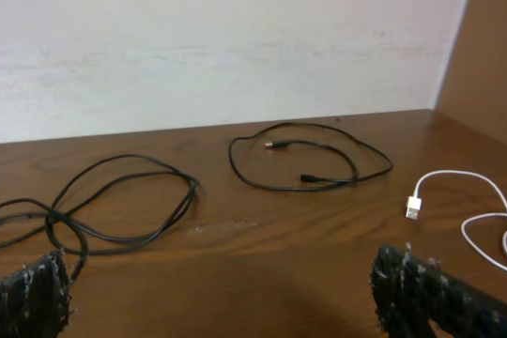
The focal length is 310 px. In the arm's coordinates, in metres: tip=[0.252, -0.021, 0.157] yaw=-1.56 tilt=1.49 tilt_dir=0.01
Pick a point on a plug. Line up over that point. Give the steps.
Plug: pixel (414, 202)
Where the gripper would land: below the picture
Gap right in the picture ≈ 0.231 m
Gap up in the picture ≈ 0.232 m
Picture right, in the arm's axes = (cos(yaw), sin(yaw)) = (cos(-1.56), sin(-1.56)) = (0.011, -1.000)
Picture up, in the arm's axes = (-sin(yaw), cos(yaw)) = (1.000, 0.011)
Move = gap right × picture right + gap up × picture up = 0.231 × (0.011, -1.000) + 0.232 × (1.000, 0.011) = (0.235, -0.228) m
Goal = tip + move = (0.252, -0.021) + (0.235, -0.228) = (0.487, -0.249) m
Distance to move = √(0.235² + (-0.228)²) = 0.327 m
Lined up already (within 0.02 m)? 0.327 ≥ 0.02, so no
